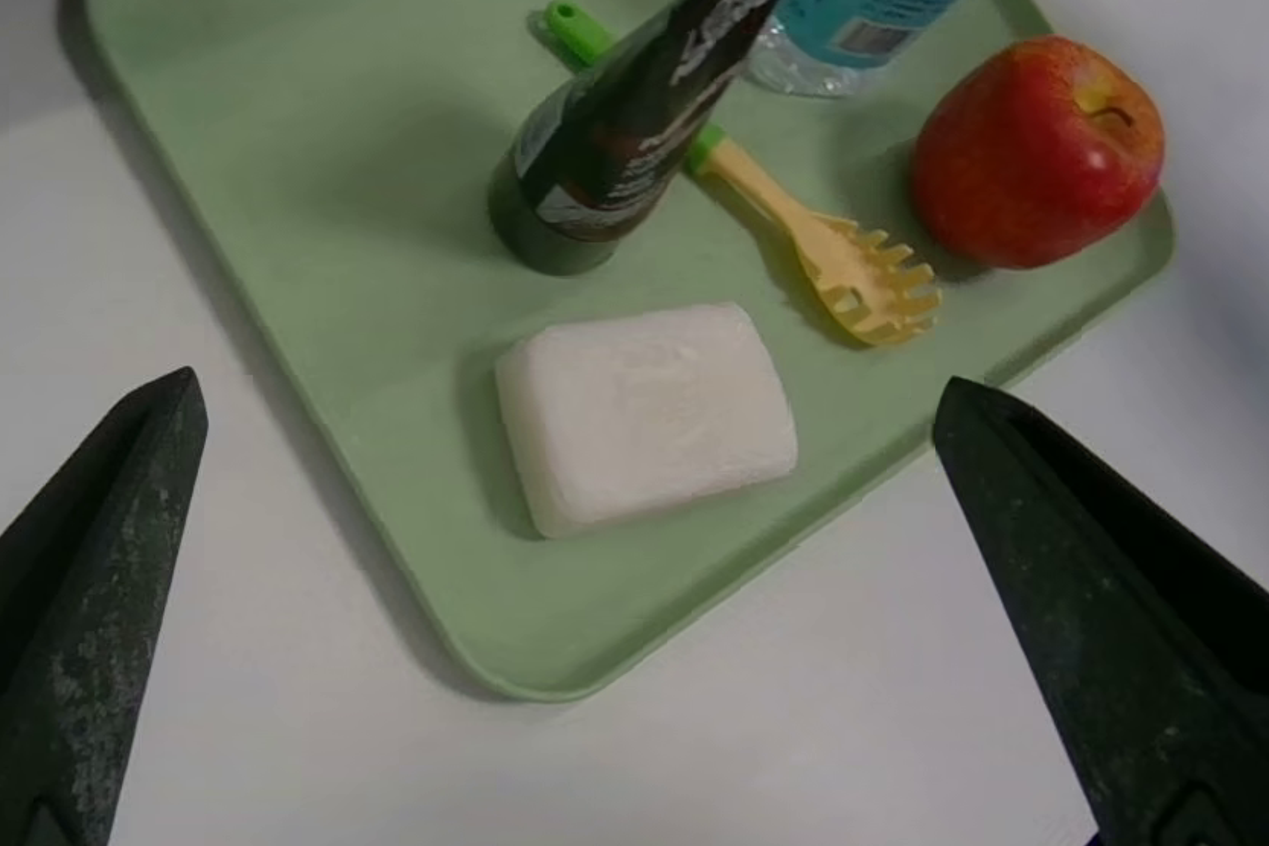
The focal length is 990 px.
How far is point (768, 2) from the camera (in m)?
0.226
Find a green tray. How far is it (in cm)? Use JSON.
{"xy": [331, 64], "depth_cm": 31.8}
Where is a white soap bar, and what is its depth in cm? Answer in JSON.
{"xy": [649, 423], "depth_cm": 28.6}
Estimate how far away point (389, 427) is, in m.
0.289
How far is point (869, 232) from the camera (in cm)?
35.7
